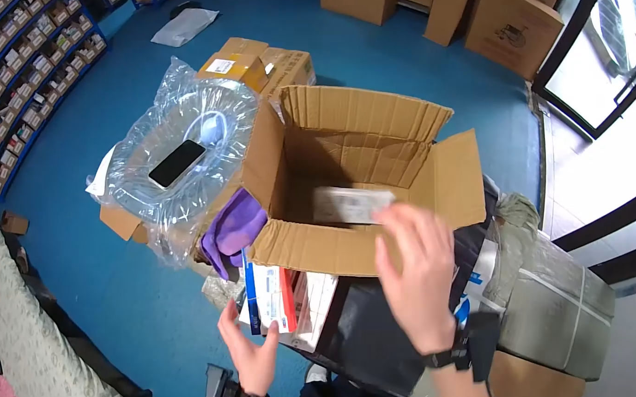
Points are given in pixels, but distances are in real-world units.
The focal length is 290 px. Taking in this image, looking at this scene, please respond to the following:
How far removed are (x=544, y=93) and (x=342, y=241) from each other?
2538mm

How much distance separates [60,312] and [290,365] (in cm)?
131.3

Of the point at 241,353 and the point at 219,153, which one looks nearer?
the point at 241,353

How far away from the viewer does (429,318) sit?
23.7cm

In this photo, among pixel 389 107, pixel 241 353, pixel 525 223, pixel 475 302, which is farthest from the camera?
pixel 525 223

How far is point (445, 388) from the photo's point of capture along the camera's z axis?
240mm

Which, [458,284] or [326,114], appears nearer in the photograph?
[326,114]

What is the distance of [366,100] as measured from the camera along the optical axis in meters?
0.42

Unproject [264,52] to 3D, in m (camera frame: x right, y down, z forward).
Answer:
(-0.241, -0.699, 1.210)

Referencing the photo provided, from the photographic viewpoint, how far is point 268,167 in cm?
41.2

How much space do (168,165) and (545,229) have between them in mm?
1966

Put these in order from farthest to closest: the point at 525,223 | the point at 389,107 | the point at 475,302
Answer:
the point at 525,223, the point at 475,302, the point at 389,107

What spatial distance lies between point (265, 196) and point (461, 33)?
2356mm

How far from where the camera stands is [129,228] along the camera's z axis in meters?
0.78

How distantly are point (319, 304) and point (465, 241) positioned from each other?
0.38m

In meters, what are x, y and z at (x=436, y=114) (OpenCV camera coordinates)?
(0.189, -0.132, 0.407)

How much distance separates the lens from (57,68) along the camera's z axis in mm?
1535

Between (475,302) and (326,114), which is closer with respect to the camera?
(326,114)

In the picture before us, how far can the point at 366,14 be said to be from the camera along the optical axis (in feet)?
6.37

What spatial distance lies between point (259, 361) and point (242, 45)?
1.39 metres

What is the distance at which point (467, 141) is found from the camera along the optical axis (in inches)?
15.62

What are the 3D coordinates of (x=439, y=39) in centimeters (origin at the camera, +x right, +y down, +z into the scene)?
(101.7, -128.5, 189.6)

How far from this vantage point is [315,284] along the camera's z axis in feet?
1.68
